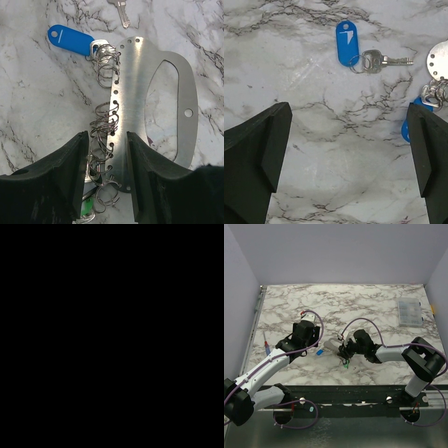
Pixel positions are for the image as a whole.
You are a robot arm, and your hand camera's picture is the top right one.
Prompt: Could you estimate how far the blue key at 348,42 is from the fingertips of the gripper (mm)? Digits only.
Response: 135

